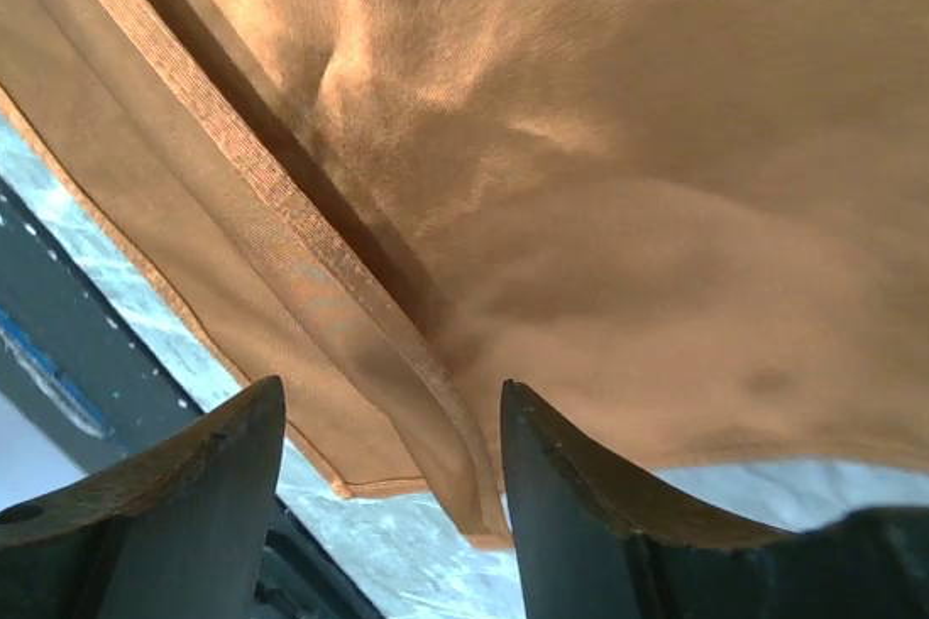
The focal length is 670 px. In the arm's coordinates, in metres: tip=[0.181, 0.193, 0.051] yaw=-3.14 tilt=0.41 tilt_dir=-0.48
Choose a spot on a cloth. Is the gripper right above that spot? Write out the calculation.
Cloth: at (611, 161)
Spot straight below the gripper: (443, 302)
Gap right in the picture ≈ 0.035 m
Gap up in the picture ≈ 0.048 m
Picture right, in the arm's axes = (cos(yaw), sin(yaw)) = (cos(-3.14), sin(-3.14)) = (-1.000, -0.002)
Picture up, in the arm's axes = (-sin(yaw), cos(yaw)) = (0.002, -1.000)
Move = gap right × picture right + gap up × picture up = 0.035 × (-1.000, -0.002) + 0.048 × (0.002, -1.000) = (-0.035, -0.048) m
Target = tip + move = (0.181, 0.193) + (-0.035, -0.048) = (0.146, 0.145) m
Distance to move = √((-0.035)² + (-0.048)²) = 0.059 m
Lined up (within 0.02 m)? 0.059 ≥ 0.02, so no
